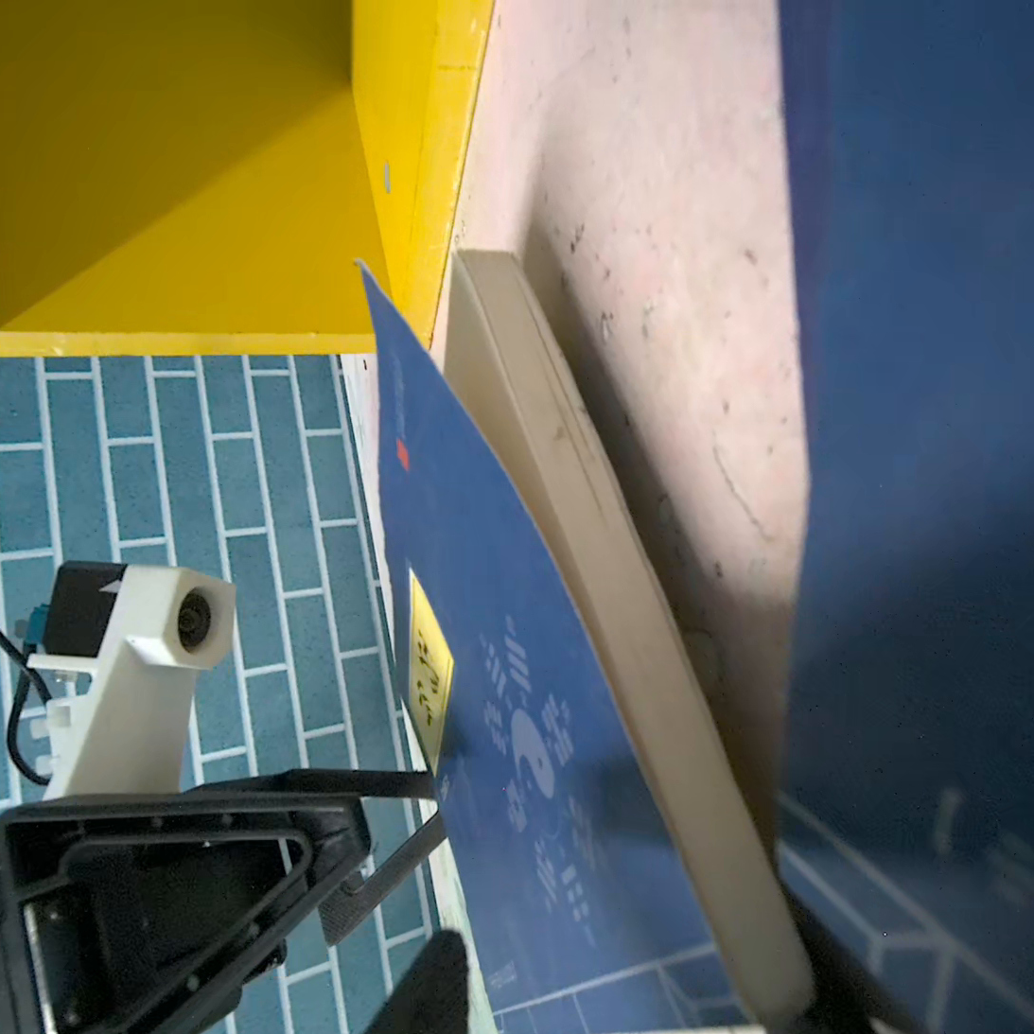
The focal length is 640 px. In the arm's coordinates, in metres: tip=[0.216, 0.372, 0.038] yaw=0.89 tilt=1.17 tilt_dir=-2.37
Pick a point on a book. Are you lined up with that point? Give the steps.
Book: pixel (556, 723)
Going straight down, the gripper lands at: (641, 944)
Gap right in the image ≈ -0.024 m
Gap up in the image ≈ 0.023 m
Image right, in the arm's axes = (cos(yaw), sin(yaw)) = (cos(0.89), sin(0.89)) = (0.629, 0.777)
Image up, in the arm's axes = (-sin(yaw), cos(yaw)) = (-0.777, 0.629)
Move = gap right × image right + gap up × image up = -0.024 × (0.629, 0.777) + 0.023 × (-0.777, 0.629) = (-0.033, -0.004) m
Target = tip + move = (0.216, 0.372) + (-0.033, -0.004) = (0.183, 0.368) m
Distance to move = √((-0.033)² + (-0.004)²) = 0.033 m
Lined up (within 0.02 m)? 0.033 ≥ 0.02, so no
